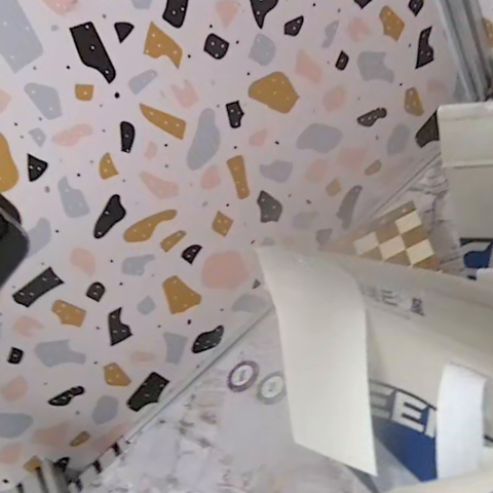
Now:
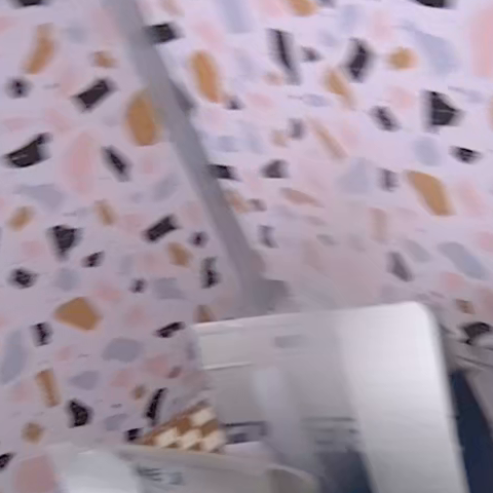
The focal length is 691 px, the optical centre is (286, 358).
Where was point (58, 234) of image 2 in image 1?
out of view
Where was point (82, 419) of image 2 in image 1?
[272, 214]
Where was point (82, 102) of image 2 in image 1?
out of view
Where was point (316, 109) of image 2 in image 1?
out of view
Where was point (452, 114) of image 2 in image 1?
out of view
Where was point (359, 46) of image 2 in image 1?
out of view
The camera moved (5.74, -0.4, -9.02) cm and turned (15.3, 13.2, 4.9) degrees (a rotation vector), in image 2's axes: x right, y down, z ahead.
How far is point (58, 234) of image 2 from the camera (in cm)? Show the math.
Match in image 1: out of view, so can't triangulate
Depth ≈ 87.4 cm
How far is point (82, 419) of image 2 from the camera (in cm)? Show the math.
Match in image 1: (272, 214)
Lens distortion: small, but non-square pixels can throw off triangulation
Depth ≈ 94.4 cm
